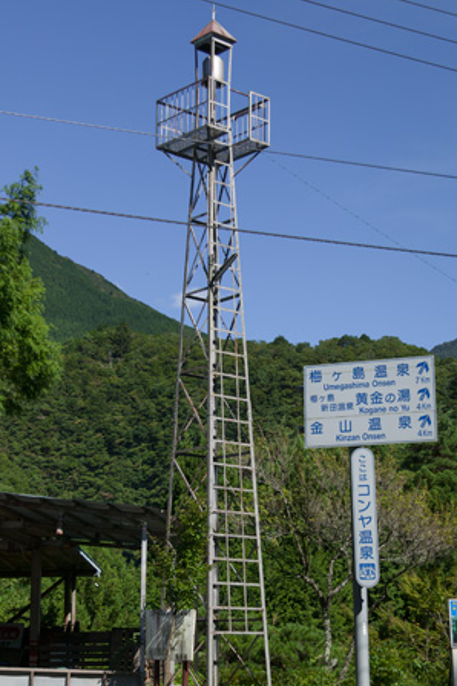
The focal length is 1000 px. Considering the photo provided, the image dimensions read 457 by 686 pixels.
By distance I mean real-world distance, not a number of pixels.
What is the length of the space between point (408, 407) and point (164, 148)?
688cm

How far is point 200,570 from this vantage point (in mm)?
16092

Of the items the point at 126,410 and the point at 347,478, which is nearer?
the point at 347,478

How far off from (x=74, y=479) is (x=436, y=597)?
3815 centimetres

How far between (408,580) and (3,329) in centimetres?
1283

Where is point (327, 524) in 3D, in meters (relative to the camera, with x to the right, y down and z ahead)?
(2.77, 5.06, 28.03)

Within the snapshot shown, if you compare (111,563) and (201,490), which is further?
(111,563)

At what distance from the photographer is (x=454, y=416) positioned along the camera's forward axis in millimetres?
53767

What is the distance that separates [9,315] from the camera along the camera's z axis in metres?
25.6

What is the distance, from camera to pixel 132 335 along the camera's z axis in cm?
7701

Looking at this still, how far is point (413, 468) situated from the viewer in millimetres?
45231

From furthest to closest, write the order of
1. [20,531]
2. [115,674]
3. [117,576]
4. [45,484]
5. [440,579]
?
[45,484]
[117,576]
[440,579]
[20,531]
[115,674]

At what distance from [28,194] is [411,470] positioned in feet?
81.3

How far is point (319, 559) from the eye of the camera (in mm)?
29575

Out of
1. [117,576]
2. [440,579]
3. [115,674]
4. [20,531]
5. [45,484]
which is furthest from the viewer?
[45,484]

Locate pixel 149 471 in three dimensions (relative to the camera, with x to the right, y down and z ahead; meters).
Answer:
(-4.62, 7.53, 58.53)

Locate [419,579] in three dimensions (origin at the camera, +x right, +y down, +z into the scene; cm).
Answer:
(519, 642, 2727)

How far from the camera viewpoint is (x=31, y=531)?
18.3 meters

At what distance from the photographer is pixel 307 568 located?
28259 millimetres

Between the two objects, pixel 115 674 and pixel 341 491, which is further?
pixel 341 491

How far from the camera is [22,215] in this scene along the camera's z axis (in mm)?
26831

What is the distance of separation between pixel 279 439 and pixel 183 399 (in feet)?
101

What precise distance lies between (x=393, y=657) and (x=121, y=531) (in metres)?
7.79
